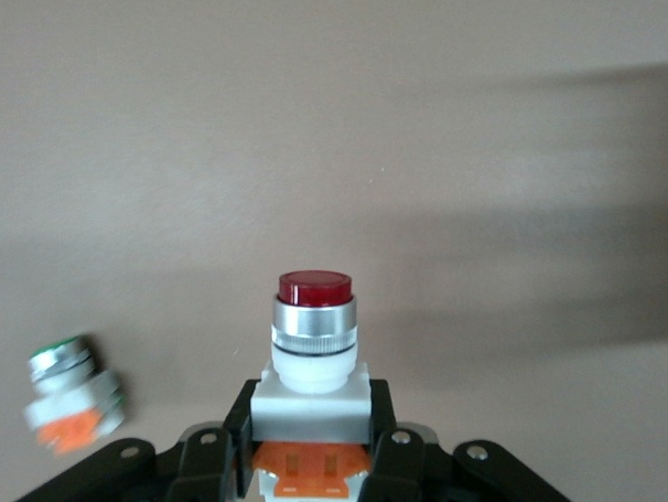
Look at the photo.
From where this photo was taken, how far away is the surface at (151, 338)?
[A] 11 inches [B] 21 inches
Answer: [A]
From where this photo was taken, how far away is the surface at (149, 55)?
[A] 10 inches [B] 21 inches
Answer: [A]
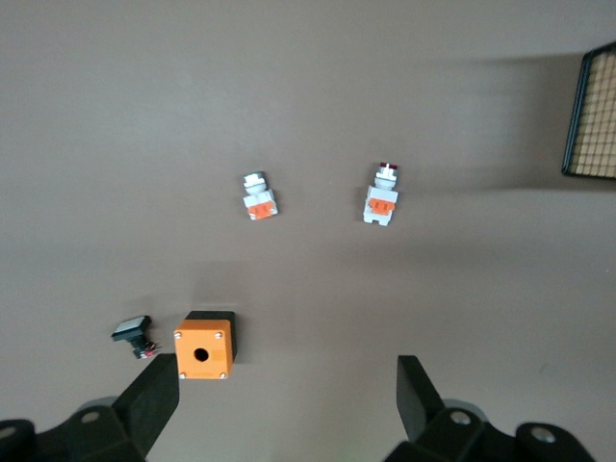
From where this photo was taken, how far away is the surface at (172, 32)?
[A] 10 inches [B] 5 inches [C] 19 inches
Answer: [C]
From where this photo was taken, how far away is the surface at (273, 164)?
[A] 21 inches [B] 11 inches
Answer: [A]
